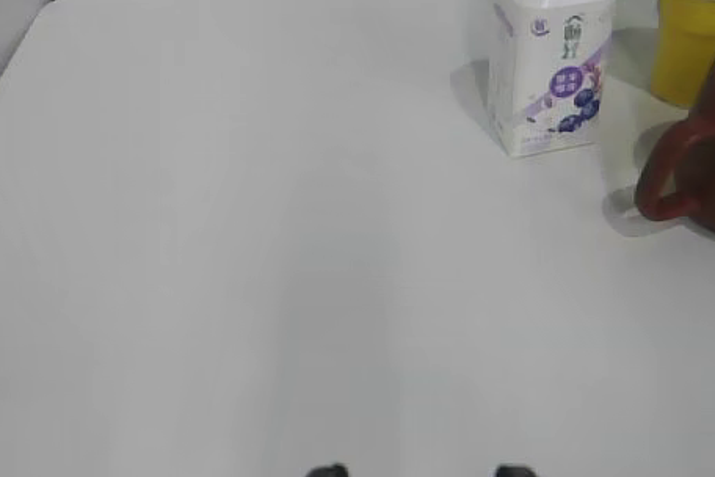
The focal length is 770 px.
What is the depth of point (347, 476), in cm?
31.9
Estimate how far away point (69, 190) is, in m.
0.449
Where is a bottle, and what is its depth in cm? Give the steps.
Pixel: (554, 11)
Endpoints: (491, 56), (604, 64)
Apparent size = sqrt((604 - 491)**2 + (64 - 56)**2) = 113 px
Actual size ~ 6.2 cm
Depth = focal length * actual size / apparent size = 770 * 6.2 / 113 = 42.2 cm
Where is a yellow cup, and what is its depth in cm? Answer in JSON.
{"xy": [704, 16], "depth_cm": 43.1}
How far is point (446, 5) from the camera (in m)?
0.577
